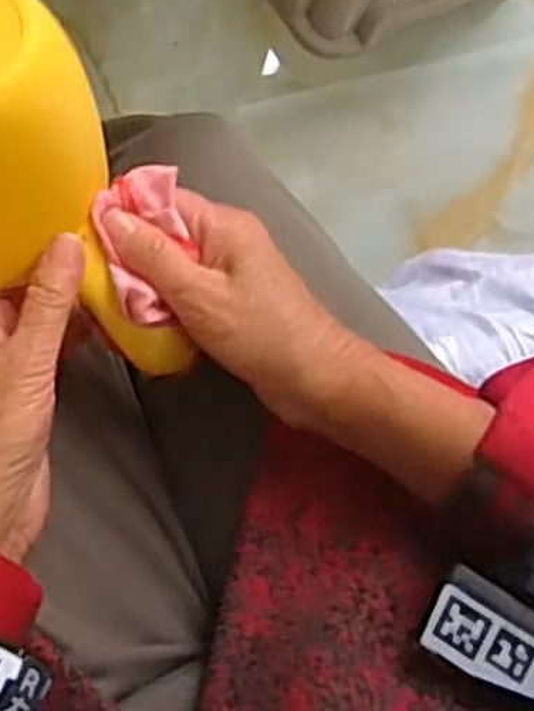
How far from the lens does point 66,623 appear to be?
0.387 meters

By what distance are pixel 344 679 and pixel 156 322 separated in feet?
0.460

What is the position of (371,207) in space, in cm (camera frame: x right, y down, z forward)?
(11.0, -15.9, 101.7)

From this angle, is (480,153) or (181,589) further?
(480,153)

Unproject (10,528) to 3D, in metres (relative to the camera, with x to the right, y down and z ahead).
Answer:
(-0.093, 0.062, 0.345)

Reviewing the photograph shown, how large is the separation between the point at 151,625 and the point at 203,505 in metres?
0.058

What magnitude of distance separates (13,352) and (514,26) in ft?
2.719

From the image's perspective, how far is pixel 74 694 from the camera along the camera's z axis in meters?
0.358

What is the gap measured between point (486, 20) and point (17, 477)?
83.3 centimetres

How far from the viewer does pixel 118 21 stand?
96.0 cm

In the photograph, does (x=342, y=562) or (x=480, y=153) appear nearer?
(x=342, y=562)

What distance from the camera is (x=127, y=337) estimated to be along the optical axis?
38.4 cm

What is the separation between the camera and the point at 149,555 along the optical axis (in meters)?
0.412

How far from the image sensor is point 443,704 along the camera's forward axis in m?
0.341

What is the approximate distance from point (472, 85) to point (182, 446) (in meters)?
0.702

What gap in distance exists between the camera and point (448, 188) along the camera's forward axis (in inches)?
40.10

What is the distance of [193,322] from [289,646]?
0.119 m

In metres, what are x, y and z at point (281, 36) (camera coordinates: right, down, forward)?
(0.018, -0.354, 1.018)

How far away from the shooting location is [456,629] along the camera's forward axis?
33.8 cm

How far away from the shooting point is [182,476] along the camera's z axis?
44.4 cm
